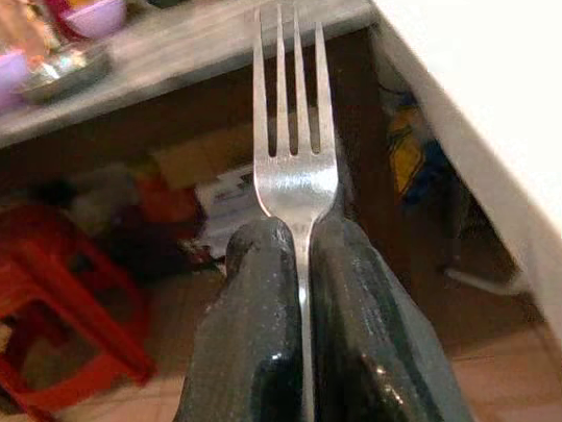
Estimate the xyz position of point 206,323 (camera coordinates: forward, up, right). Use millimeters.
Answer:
(66, -18, -12)

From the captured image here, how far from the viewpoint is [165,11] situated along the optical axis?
3.052 feet

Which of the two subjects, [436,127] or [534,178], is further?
[436,127]

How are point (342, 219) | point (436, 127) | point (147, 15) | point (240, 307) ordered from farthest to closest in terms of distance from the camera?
point (147, 15) → point (436, 127) → point (342, 219) → point (240, 307)

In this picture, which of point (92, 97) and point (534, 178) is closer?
point (534, 178)

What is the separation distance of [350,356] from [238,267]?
0.086ft

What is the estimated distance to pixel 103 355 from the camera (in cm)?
94.3

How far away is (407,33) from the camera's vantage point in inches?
13.76

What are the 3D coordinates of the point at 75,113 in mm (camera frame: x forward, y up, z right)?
(491, 116, -244)

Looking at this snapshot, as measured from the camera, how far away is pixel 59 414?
1.030 metres

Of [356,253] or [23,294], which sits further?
[23,294]

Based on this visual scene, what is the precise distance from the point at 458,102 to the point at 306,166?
0.504ft

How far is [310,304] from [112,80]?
55.2cm

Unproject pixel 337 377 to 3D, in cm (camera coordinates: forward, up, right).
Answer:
(6.4, -2.5, 0.8)

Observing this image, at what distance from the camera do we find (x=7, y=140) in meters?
0.518

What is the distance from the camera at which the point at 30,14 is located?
96.9 centimetres

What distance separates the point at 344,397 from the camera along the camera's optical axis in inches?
2.46

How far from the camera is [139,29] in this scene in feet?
2.746

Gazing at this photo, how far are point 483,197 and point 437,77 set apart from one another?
9.7 centimetres

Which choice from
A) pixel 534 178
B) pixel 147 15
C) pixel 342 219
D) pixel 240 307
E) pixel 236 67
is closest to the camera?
pixel 240 307

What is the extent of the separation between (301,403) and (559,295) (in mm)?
119

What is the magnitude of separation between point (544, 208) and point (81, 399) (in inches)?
42.53

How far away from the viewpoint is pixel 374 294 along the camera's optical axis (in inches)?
2.56
